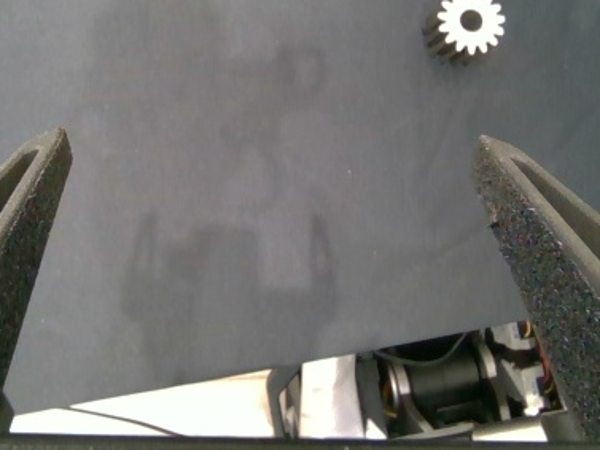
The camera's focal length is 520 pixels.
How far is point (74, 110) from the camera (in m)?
0.336
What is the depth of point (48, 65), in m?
0.338
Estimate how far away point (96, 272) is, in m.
0.328
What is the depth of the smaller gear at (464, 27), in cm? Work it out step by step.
True size ≈ 4.1 cm
Edges: (441, 3), (487, 50)
Size in the image = √((487 − 441)² + (50 − 3)²) = 66 px
Distance from the camera = focal length × true size / size in the image = 520 × 4.1 / 66 = 32.3 cm
